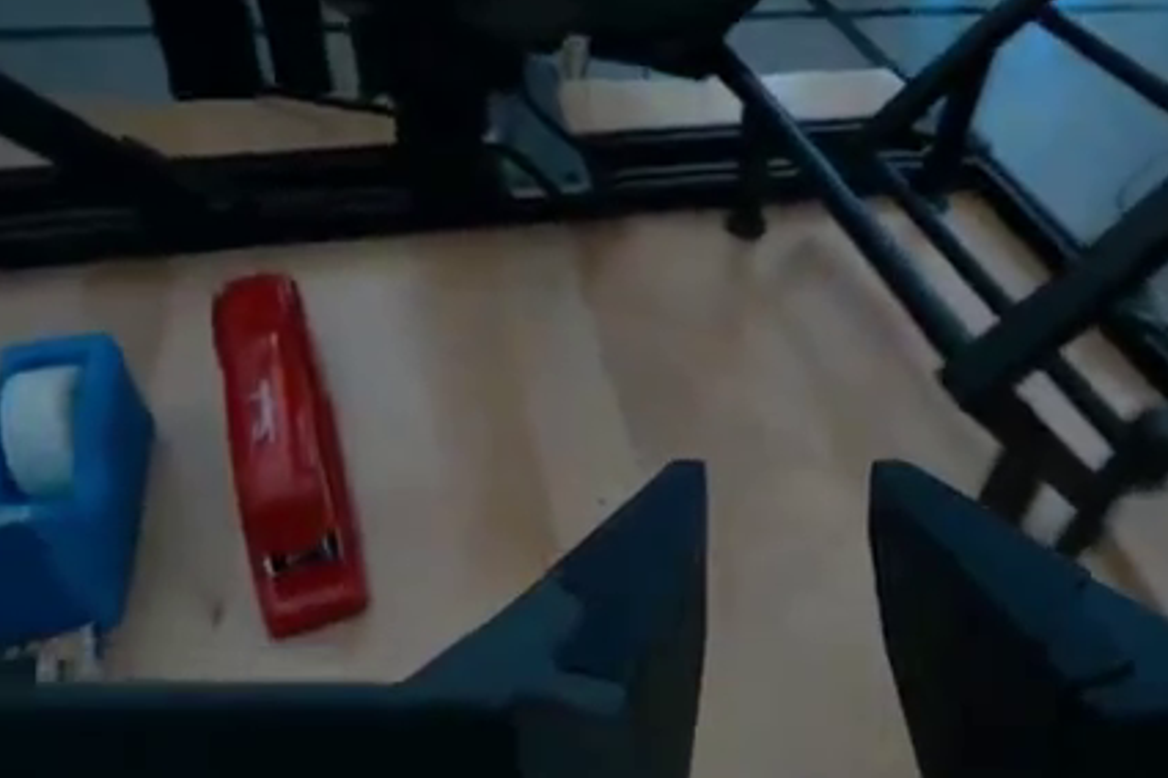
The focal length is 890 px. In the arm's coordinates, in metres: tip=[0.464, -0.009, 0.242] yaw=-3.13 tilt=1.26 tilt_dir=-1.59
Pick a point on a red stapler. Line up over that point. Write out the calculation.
Red stapler: pixel (287, 452)
Going straight down, the gripper lands: below the picture
Error right in the picture ≈ -0.153 m
Error up in the picture ≈ 0.166 m
Picture right, in the arm's axes = (cos(yaw), sin(yaw)) = (cos(-3.13), sin(-3.13)) = (-1.000, -0.012)
Picture up, in the arm's axes = (-sin(yaw), cos(yaw)) = (0.012, -1.000)
Move = error right × picture right + error up × picture up = -0.153 × (-1.000, -0.012) + 0.166 × (0.012, -1.000) = (0.155, -0.164) m
New position = tip + move = (0.464, -0.009) + (0.155, -0.164) = (0.619, -0.173) m
Length of the move = √(0.155² + (-0.164)²) = 0.226 m
Lined up before moving (within 0.02 m)? 0.226 ≥ 0.02, so no
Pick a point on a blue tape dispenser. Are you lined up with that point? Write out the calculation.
Blue tape dispenser: pixel (45, 485)
Going straight down, the gripper lands: below the picture
Error right in the picture ≈ -0.233 m
Error up in the picture ≈ 0.144 m
Picture right, in the arm's axes = (cos(yaw), sin(yaw)) = (cos(-3.13), sin(-3.13)) = (-1.000, -0.012)
Picture up, in the arm's axes = (-sin(yaw), cos(yaw)) = (0.012, -1.000)
Move = error right × picture right + error up × picture up = -0.233 × (-1.000, -0.012) + 0.144 × (0.012, -1.000) = (0.235, -0.141) m
New position = tip + move = (0.464, -0.009) + (0.235, -0.141) = (0.699, -0.150) m
Length of the move = √(0.235² + (-0.141)²) = 0.274 m
Lined up (within 0.02 m)? 0.274 ≥ 0.02, so no
